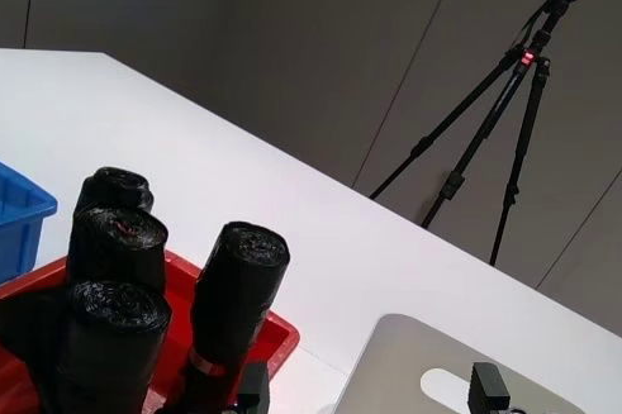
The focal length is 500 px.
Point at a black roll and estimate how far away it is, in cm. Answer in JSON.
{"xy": [115, 242], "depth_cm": 25.4}
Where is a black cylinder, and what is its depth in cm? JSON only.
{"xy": [115, 323], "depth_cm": 20.9}
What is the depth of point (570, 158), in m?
2.590
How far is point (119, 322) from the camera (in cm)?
21.0
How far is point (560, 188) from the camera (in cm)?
266.2
